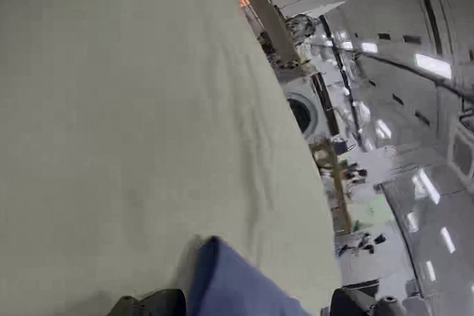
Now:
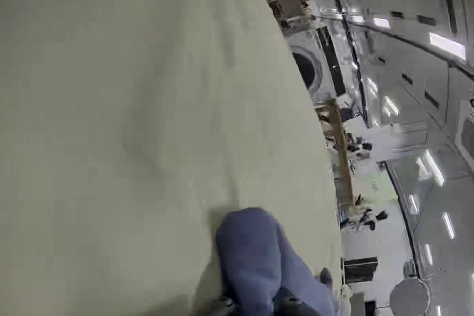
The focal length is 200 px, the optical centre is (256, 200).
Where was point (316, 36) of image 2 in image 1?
[311, 82]
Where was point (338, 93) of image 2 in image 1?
[332, 133]
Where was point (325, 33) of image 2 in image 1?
[319, 79]
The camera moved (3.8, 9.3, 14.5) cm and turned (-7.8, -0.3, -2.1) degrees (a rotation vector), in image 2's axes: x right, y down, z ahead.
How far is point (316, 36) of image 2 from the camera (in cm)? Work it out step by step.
Match in image 1: (311, 82)
Lens distortion: too large to triangulate
Depth by eye ≈ 103.2 cm
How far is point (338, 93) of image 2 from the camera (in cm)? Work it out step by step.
Match in image 1: (332, 133)
Lens distortion: too large to triangulate
Depth by eye ≈ 136.9 cm
